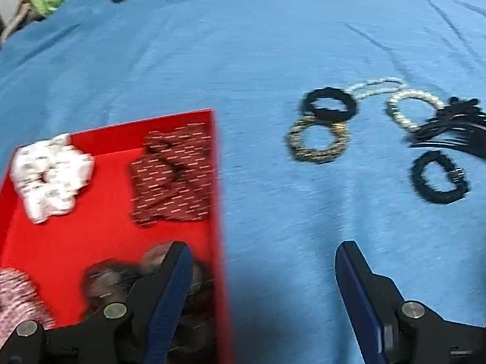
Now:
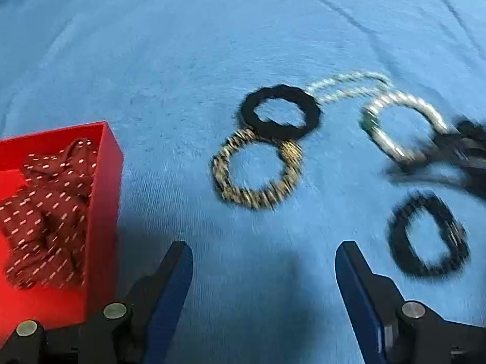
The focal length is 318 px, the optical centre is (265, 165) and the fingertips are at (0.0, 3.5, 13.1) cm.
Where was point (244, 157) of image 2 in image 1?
[308, 133]
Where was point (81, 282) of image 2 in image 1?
[203, 211]
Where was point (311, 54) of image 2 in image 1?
[347, 67]
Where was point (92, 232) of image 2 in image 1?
[212, 177]
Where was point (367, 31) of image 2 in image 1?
[386, 48]
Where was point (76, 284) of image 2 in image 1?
[199, 214]
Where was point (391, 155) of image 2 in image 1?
[408, 129]
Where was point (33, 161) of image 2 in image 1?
[154, 135]
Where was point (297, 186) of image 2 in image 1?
[347, 149]
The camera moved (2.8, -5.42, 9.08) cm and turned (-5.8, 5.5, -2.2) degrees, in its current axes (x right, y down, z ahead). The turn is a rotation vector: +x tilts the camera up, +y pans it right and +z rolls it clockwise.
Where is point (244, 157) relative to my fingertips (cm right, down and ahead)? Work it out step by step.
Match in image 1: (308, 133)
Lens distortion: small
Corrected for the turn = (308, 133) rotated by (5.8, -5.5, 2.2) degrees = (279, 102)
Parallax in y = 102 − 157 = -55 px
Pixels from centre = 102 − 165 = -63 px
Depth = (focal length × move down − pixels from centre × move ahead) / parallax = (318 × (-5.42) − (-63) × 9.08) / (-55) = (-1723.56 − (-572.04)) / (-55) = -1151.52 / (-55) = 20.9 cm
Right of the camera = (x − centre x) × depth / focal length = (244 − 265) × 20.9 / 318 = -1.4 cm
Down from the camera = (y − centre y) × depth / focal length = (157 − 165) × 20.9 / 318 = -0.5 cm
Offset = (right, down, depth) − fingertips = (-1.4, -0.5, 20.9) − (0.0, 3.5, 13.1) = (-1.4, -4.0, 7.8) cm
Would the fingertips close on that exact spot? no
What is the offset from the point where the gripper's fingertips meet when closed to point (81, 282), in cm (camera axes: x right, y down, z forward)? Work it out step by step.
Match in image 1: (203, 211)
Lens distortion: too large to triangulate
Estimated depth ≈ 14.5 cm
Right of the camera ≈ -10.1 cm
Down from the camera ≈ 6.4 cm
Offset = (right, down, depth) − fingertips = (-10.1, 6.4, 14.5) − (0.0, 3.5, 13.1) = (-10.1, 2.9, 1.4) cm
Would the fingertips close on that exact spot? no
